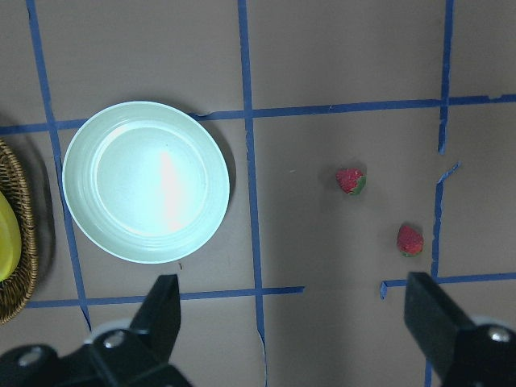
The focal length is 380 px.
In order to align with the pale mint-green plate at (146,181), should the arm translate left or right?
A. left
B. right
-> A
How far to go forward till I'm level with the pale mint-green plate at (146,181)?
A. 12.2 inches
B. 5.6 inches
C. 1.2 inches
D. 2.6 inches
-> A
